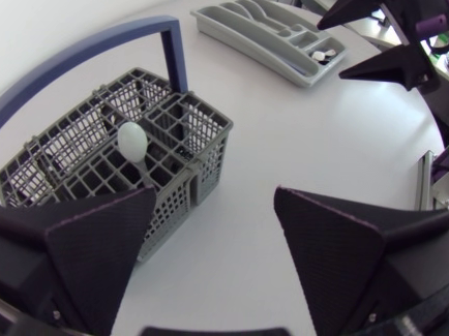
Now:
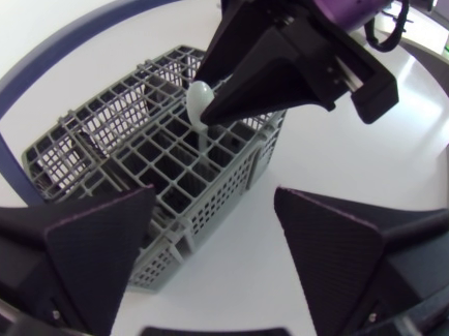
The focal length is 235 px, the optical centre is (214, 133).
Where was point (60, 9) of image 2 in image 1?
[37, 18]
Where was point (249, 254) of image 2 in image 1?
[195, 265]
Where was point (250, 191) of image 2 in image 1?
[201, 206]
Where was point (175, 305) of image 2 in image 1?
[129, 306]
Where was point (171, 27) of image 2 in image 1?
hidden
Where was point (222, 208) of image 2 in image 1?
[165, 225]
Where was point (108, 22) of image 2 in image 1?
[39, 85]
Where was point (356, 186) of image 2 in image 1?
hidden
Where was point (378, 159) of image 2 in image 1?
[337, 175]
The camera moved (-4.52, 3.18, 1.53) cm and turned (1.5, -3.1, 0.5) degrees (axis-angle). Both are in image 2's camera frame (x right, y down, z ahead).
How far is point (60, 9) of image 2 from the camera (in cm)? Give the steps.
In image 1: (37, 18)
Lens distortion: too large to triangulate
Estimated depth ≈ 43.5 cm
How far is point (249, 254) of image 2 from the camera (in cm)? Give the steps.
In image 1: (195, 265)
Lens distortion: too large to triangulate
Estimated depth ≈ 22.3 cm
